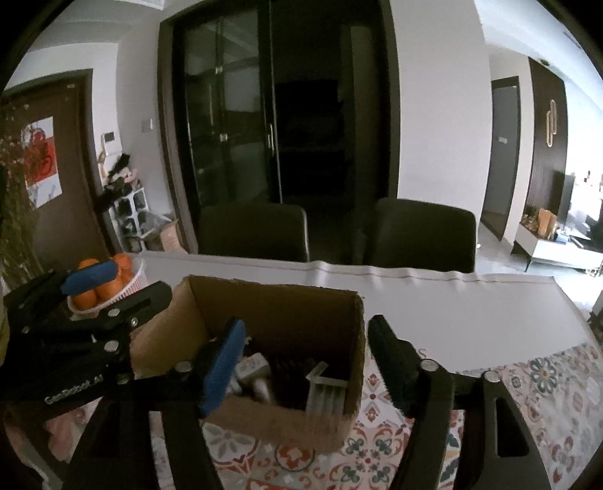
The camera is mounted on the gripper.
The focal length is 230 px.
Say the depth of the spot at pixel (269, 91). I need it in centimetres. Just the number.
111.6
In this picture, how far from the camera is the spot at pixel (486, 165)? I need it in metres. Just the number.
0.983
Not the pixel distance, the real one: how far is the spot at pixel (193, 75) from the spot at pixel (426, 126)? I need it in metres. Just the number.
1.532
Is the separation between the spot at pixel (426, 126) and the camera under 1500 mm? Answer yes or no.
Yes.
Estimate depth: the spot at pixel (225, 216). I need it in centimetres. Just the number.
67.4
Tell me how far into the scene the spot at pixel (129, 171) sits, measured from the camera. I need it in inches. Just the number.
55.4
